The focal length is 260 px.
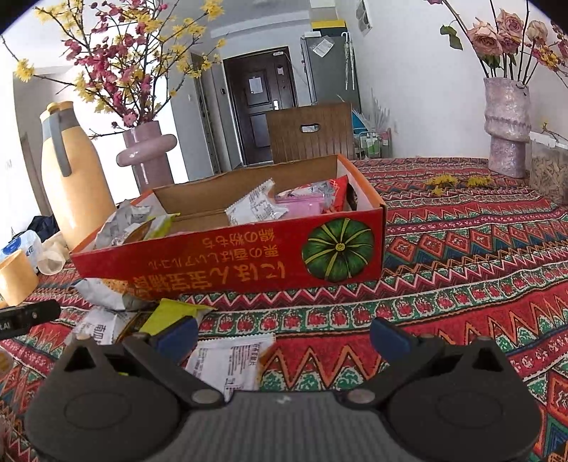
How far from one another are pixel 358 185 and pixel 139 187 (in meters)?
0.48

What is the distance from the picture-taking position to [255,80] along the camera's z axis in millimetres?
3765

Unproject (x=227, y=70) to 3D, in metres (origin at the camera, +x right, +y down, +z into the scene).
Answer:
(-0.991, -3.195, 3.632)

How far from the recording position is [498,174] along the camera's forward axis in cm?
43.7

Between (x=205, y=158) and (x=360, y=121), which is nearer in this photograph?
(x=360, y=121)

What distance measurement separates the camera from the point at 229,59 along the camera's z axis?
11.564ft

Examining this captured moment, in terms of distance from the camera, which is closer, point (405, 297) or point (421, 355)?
point (421, 355)

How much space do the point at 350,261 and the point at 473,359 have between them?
0.15m

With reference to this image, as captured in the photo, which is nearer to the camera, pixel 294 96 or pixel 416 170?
pixel 416 170

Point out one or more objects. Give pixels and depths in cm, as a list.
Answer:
- red cardboard box [230,256]: 20.8 cm

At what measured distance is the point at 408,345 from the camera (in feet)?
0.28

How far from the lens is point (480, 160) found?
54.8 cm

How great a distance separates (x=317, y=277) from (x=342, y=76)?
9.790 ft

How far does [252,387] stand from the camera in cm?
13.6

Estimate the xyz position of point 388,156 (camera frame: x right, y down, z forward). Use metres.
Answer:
(0.797, -0.770, 1.828)

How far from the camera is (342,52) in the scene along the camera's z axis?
2.19 metres

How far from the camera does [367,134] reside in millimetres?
1684

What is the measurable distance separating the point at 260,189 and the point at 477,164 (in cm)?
60.8
